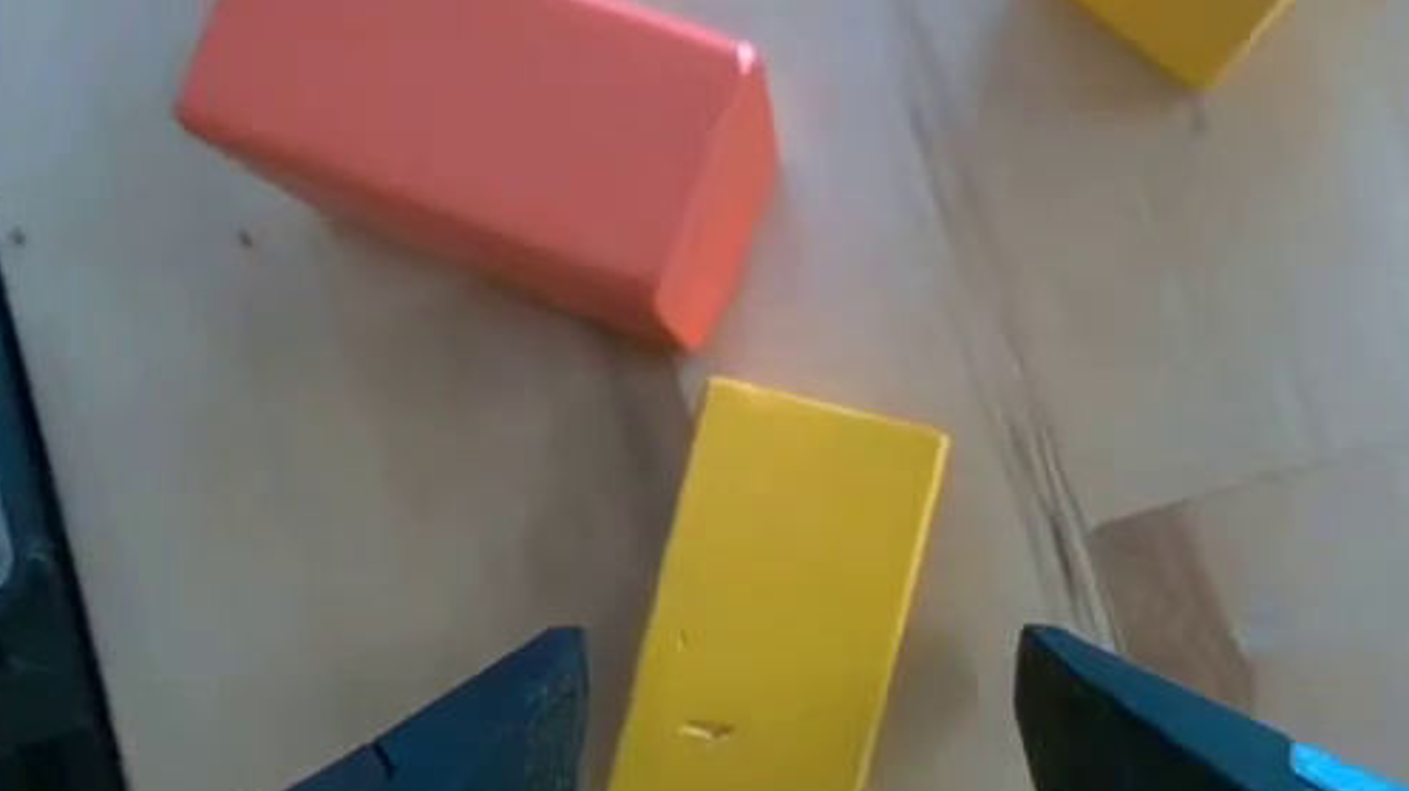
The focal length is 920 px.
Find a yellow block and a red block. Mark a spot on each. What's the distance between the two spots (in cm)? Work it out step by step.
Yellow block: pixel (809, 489), depth: about 10.5 cm
Red block: pixel (531, 131), depth: about 9.4 cm
Offset across the image: about 4.7 cm
Depth offset = 10.5 - 9.4 = 1.1 cm
Straight-line distance = sqrt(offset across the image^2 + depth offset^2) = sqrt(4.7^2 + 1.1^2) = 4.8 cm
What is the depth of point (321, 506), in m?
0.13
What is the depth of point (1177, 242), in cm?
11.5
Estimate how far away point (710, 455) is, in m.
0.11
